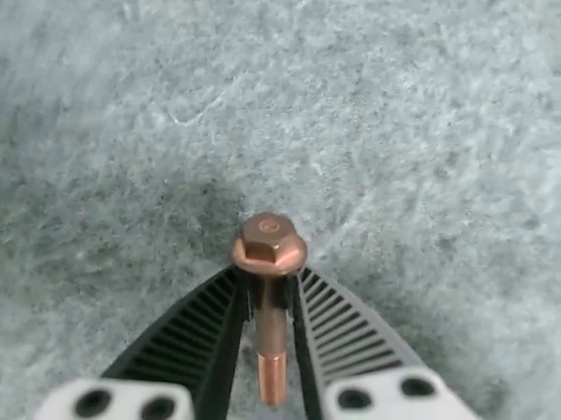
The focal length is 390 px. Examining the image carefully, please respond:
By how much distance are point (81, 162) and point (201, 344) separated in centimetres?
8.4

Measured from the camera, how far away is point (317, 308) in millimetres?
97

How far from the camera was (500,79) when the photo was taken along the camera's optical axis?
5.66 inches

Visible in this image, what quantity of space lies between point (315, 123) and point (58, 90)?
90 mm

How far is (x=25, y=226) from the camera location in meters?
0.138

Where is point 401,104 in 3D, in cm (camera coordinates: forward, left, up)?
(14.2, -4.3, 3.8)

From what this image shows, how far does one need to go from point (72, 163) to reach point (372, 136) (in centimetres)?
10.6

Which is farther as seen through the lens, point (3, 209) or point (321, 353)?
point (3, 209)

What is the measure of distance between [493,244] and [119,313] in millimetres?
136

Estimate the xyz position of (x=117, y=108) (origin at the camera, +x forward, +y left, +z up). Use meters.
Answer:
(0.138, 0.057, 0.036)

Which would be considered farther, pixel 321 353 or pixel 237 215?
pixel 237 215

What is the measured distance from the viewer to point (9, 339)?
0.138 meters

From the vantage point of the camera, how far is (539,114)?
0.475 feet

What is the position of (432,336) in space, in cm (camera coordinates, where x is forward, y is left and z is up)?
(14.4, -5.5, -4.6)

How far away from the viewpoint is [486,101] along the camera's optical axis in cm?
14.4

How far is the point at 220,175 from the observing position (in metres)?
0.140

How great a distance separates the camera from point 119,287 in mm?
139

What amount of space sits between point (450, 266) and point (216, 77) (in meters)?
0.108

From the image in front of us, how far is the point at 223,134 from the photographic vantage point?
13.9 cm

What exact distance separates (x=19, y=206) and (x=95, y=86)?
49mm

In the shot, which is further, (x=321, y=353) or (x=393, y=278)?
(x=393, y=278)
